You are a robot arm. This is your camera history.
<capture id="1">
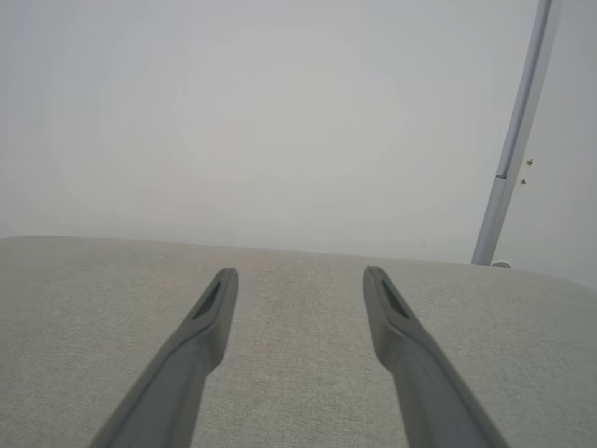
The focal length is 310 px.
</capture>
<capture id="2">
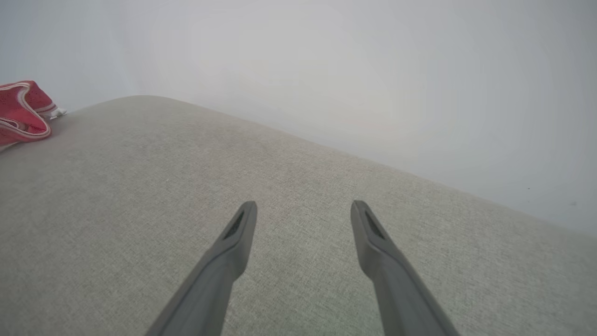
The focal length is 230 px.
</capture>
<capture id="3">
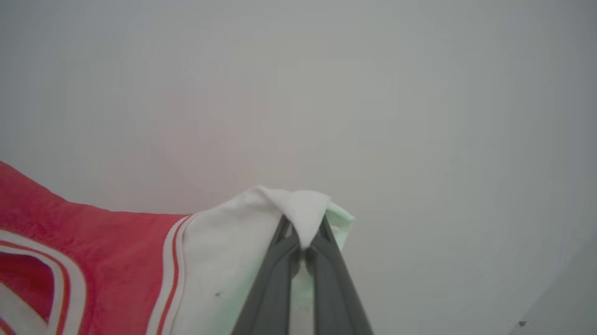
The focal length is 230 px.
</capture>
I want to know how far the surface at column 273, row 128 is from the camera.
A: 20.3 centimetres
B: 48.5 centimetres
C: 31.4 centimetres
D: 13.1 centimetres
C: 31.4 centimetres
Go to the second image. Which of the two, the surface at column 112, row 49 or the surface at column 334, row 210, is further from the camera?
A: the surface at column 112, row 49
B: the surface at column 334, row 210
A: the surface at column 112, row 49
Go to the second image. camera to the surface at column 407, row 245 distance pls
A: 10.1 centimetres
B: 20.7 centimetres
B: 20.7 centimetres
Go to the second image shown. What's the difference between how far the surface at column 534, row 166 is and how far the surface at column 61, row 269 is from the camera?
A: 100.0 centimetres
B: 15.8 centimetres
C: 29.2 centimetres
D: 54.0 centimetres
B: 15.8 centimetres
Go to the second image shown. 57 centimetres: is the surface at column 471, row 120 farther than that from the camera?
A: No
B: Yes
A: No
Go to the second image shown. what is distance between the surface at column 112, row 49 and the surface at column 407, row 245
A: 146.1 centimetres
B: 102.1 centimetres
B: 102.1 centimetres
